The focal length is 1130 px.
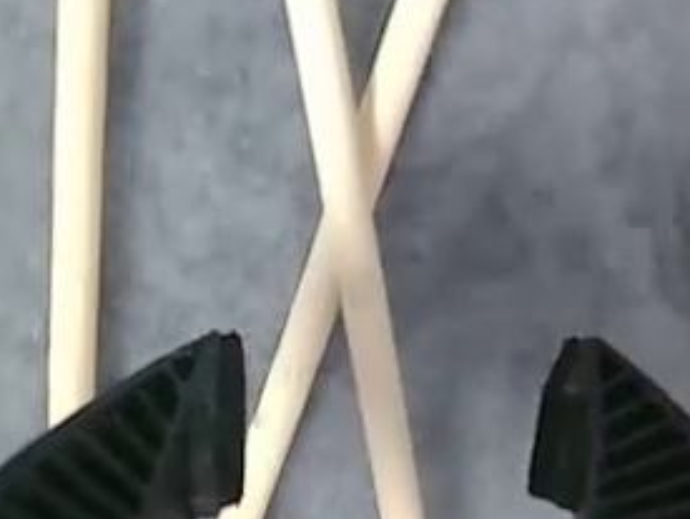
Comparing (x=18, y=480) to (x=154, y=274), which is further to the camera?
(x=154, y=274)

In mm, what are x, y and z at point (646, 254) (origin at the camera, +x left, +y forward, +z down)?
(-39, 147, -1)

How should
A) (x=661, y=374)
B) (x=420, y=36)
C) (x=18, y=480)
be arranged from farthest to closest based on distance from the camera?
(x=661, y=374) → (x=420, y=36) → (x=18, y=480)

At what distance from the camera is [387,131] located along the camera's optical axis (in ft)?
0.453

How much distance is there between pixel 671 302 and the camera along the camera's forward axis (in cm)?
15.0

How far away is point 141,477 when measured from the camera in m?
0.105

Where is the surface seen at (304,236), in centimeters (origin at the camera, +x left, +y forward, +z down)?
(0.5, 14.3, -0.3)

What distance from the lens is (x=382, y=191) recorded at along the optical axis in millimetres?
142

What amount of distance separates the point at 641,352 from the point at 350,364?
0.127ft

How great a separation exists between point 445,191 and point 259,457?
0.141 ft

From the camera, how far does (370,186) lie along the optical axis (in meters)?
0.141

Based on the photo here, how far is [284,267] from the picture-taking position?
0.474ft

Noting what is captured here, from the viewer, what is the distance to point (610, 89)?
0.139 m

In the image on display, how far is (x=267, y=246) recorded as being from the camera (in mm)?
143

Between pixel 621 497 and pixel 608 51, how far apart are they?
5.8 cm

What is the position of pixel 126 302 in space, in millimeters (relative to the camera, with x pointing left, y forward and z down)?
(28, 145, 5)

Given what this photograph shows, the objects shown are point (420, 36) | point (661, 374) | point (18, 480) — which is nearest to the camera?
point (18, 480)

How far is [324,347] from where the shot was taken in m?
0.150

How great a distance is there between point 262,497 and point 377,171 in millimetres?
47

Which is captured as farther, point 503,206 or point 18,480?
point 503,206

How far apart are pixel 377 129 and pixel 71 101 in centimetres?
3.7

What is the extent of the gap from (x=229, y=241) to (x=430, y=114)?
3.0 centimetres

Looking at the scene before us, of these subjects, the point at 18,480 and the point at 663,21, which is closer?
the point at 18,480
